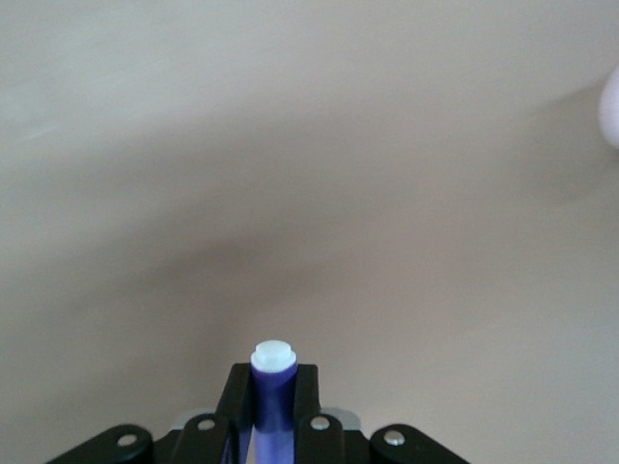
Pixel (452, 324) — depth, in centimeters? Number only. 39.0
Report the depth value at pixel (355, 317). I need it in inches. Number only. 14.2
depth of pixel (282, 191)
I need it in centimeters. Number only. 31.4
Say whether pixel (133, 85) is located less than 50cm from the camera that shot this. Yes
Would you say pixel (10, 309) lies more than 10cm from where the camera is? Yes
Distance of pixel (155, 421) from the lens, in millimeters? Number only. 336
